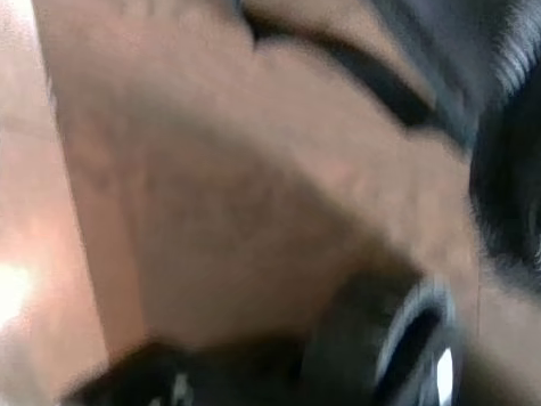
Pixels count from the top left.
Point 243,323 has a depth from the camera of 27.9 in.
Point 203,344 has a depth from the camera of 30.0 in.
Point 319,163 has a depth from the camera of 22.3 in.
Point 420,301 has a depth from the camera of 19.8 in.
